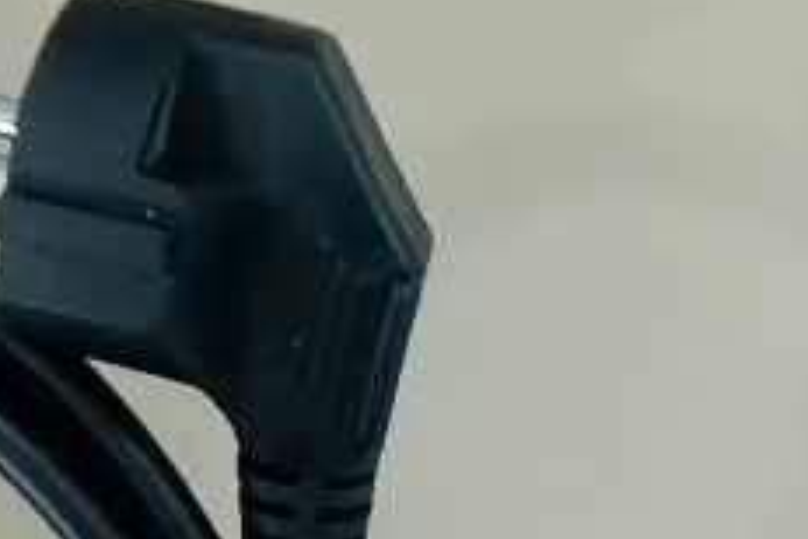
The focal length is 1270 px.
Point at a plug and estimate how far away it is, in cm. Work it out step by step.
Pixel: (208, 218)
Edge pixels: (108, 362), (370, 114)
Apparent size = √((370 − 108)² + (362 − 114)²) = 361 px
Actual size ≈ 3.4 cm
Distance = focal length × actual size / apparent size = 1270 × 3.4 / 361 = 12.0 cm
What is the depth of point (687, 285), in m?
0.31
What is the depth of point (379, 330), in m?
0.11
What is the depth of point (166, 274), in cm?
11.4
